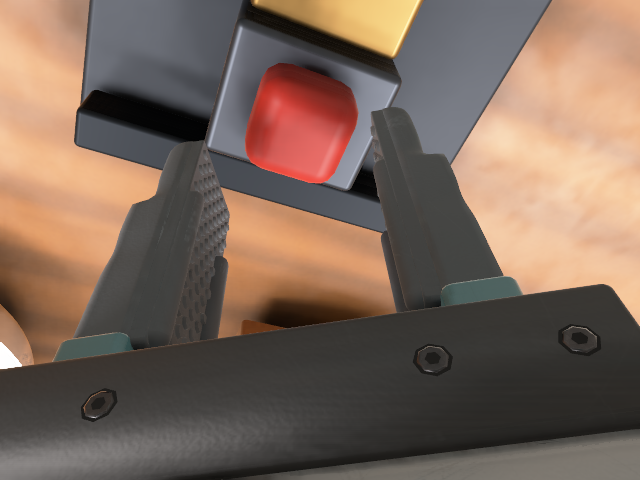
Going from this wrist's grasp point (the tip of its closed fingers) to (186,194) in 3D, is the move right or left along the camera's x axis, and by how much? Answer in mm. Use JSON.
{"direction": "left", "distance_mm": 25}

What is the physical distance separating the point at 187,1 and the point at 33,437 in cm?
17.3

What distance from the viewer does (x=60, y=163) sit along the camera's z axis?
267 millimetres

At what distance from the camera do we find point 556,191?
29.2 cm

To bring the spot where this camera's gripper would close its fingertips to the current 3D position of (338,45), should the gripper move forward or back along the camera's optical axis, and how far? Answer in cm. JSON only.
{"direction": "forward", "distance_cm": 2.2}

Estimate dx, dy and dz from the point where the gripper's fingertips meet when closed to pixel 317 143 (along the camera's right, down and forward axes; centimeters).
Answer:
(0.7, -0.9, 1.2)

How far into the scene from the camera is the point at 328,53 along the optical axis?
165mm

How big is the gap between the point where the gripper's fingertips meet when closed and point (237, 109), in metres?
0.04

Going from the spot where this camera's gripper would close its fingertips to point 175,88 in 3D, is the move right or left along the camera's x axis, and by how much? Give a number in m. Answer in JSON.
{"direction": "left", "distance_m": 0.054}

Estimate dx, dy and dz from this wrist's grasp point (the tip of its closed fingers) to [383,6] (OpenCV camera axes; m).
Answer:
(0.029, -0.056, 0.015)

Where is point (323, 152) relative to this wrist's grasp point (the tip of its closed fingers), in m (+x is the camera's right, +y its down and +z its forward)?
(0.009, -0.007, 0.014)

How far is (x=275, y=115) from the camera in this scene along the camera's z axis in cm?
15.7

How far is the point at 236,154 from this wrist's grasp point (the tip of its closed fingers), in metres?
0.04

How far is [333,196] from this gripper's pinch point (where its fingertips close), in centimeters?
7.2

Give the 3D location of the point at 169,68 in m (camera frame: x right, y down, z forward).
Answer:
(-0.062, -0.071, 0.206)

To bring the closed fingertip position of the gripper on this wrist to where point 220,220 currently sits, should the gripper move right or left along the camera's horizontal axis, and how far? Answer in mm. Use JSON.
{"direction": "left", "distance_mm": 22}

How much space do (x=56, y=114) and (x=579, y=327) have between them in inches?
10.25

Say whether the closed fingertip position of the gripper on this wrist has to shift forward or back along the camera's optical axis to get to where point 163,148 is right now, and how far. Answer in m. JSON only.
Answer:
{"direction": "forward", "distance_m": 0.053}

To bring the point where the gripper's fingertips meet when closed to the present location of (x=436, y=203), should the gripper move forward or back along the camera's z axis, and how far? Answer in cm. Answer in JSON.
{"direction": "back", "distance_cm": 5.0}

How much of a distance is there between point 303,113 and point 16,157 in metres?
0.19
